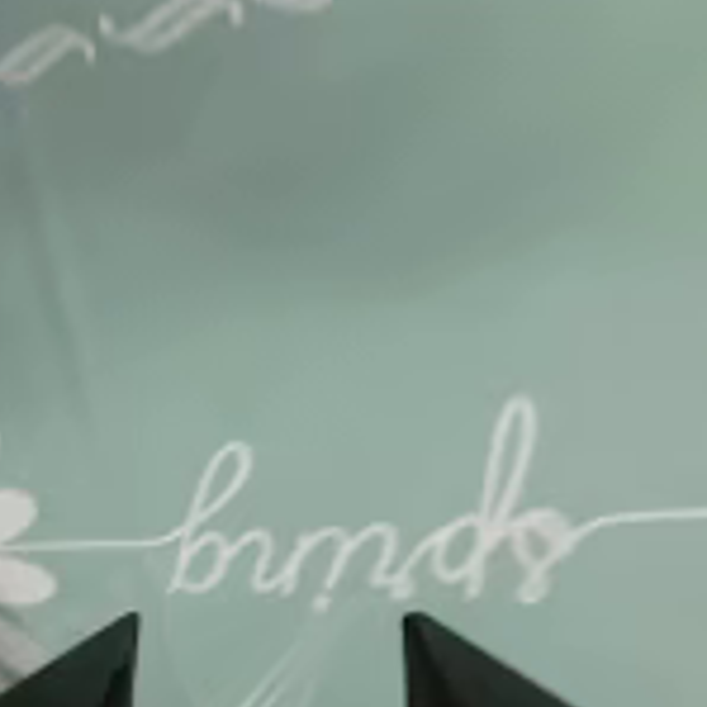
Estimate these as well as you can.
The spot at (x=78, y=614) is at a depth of 28.7 cm.
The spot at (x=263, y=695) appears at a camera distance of 27.4 cm.
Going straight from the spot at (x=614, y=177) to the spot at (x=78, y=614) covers 17.6 cm.
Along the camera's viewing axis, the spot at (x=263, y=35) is 23.7 cm out.
